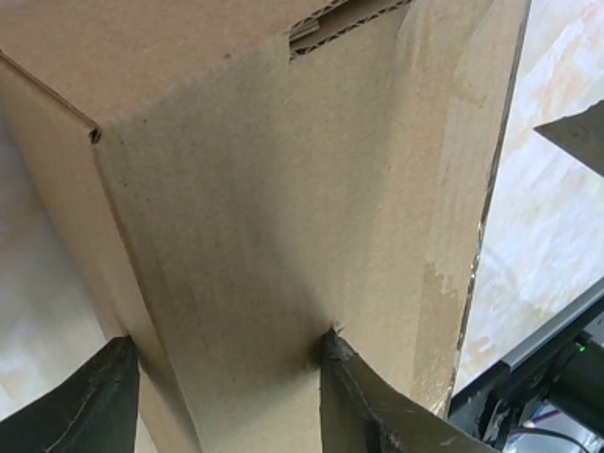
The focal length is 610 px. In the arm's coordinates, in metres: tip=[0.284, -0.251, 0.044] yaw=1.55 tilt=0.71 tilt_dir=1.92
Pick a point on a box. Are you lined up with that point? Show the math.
Box: pixel (255, 110)
Going straight down, the gripper lands at: (227, 354)
Error right in the image ≈ -0.011 m (as if seen from straight overhead; perspective puts the point's pixel right of the landing spot)
Error up in the image ≈ 0.071 m
Image right, in the arm's axes = (cos(yaw), sin(yaw)) = (cos(1.55), sin(1.55)) = (0.021, 1.000)
Image up, in the arm's axes = (-sin(yaw), cos(yaw)) = (-1.000, 0.021)
Move = error right * image right + error up * image up = -0.011 * (0.021, 1.000) + 0.071 * (-1.000, 0.021) = (-0.071, -0.010) m
New position = tip + move = (0.284, -0.251) + (-0.071, -0.010) = (0.213, -0.261) m
Distance to move = sqrt((-0.071)^2 + (-0.010)^2) = 0.072 m
Lined up (within 0.02 m)? 0.072 >= 0.02, so no
